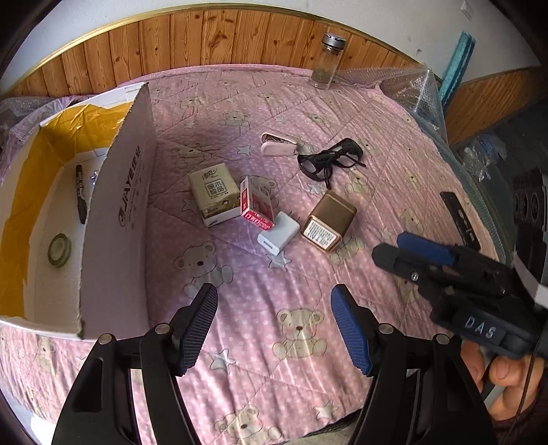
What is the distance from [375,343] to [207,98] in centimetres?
50.5

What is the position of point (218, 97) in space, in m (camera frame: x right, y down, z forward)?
(-0.126, -0.304, 0.393)

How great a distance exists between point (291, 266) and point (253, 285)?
0.165ft

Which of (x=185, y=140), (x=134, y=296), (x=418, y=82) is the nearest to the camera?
(x=134, y=296)

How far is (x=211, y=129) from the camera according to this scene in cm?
33.2

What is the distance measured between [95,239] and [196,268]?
12.6cm

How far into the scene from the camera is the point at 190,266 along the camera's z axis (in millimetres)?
219

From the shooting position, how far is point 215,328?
194 millimetres

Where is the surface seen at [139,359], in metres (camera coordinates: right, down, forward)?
(-0.055, 0.053, 0.062)

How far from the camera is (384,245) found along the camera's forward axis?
0.453 feet

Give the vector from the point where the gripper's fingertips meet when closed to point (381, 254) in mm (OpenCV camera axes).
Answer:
(79, -18, 9)

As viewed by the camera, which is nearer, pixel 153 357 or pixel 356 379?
pixel 153 357

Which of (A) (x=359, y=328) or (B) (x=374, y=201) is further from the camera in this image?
(B) (x=374, y=201)

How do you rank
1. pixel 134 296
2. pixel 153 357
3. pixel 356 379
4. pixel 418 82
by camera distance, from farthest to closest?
pixel 418 82 > pixel 356 379 > pixel 134 296 > pixel 153 357

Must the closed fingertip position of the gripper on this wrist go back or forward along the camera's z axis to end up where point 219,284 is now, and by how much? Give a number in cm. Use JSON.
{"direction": "forward", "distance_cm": 8.6}

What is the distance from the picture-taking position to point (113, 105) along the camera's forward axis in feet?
0.65

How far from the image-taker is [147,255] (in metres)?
0.21

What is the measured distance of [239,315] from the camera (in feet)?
0.68

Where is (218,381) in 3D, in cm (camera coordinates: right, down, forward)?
(-5.6, 15.0, 16.7)

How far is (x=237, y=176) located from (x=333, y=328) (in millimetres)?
236

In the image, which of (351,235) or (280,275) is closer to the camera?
(280,275)

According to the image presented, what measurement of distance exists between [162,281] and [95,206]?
0.12m

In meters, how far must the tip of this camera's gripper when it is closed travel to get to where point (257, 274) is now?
0.10

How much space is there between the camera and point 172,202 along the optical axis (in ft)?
0.83

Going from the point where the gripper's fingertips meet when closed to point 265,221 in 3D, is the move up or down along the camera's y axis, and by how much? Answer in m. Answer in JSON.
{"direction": "up", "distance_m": 0.046}

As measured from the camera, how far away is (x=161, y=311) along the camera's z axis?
0.621 feet

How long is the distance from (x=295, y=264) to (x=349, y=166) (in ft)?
0.73
